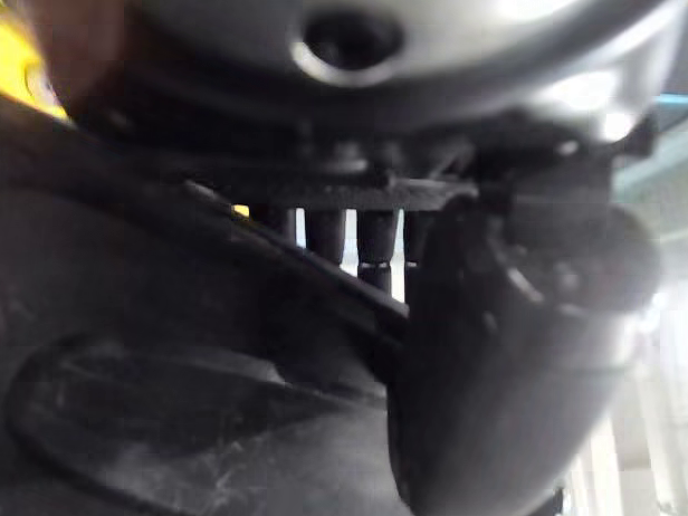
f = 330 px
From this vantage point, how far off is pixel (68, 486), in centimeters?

6.6 centimeters.

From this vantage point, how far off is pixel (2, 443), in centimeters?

6.3 centimeters.

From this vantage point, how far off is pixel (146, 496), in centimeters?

7.2 centimeters.

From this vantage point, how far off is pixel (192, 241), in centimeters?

7.6 centimeters.

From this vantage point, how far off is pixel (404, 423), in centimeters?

6.6 centimeters.

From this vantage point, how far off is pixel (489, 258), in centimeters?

4.9 centimeters.

